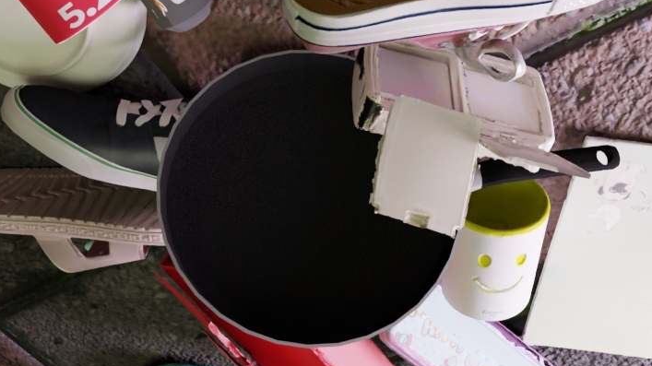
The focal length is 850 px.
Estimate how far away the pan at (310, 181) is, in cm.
64.3
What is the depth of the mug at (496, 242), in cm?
72.0
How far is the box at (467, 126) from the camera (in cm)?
57.0
